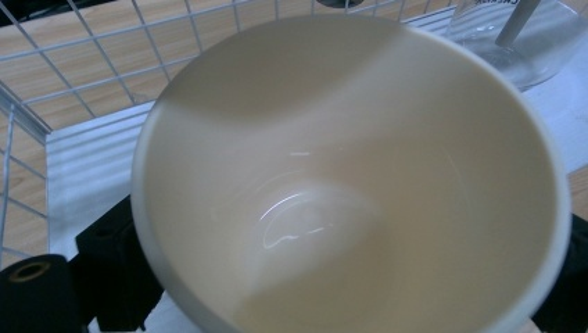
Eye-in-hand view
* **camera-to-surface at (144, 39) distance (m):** 0.246
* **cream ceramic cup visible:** yes
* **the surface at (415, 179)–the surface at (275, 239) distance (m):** 0.055
